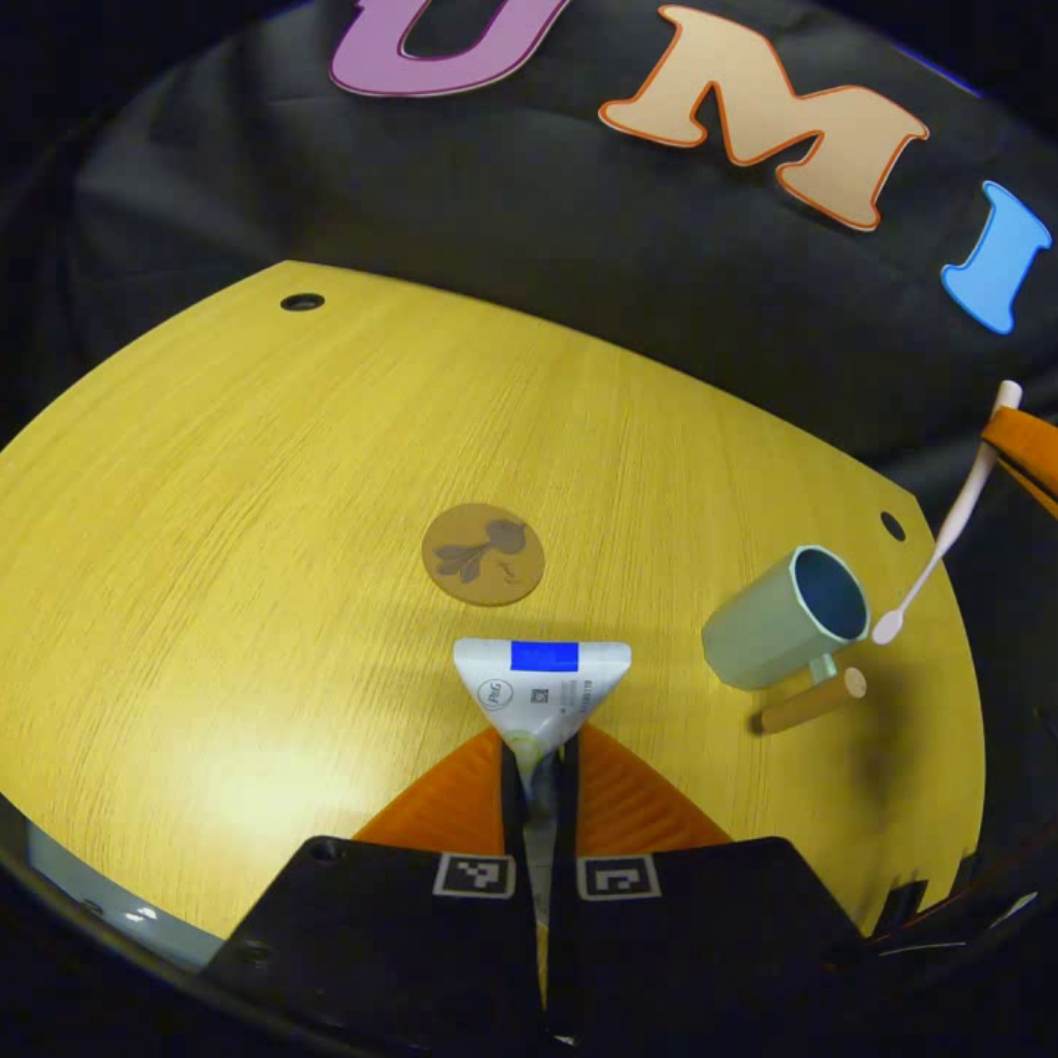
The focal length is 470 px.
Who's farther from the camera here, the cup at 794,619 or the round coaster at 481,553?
the round coaster
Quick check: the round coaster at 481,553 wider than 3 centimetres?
yes
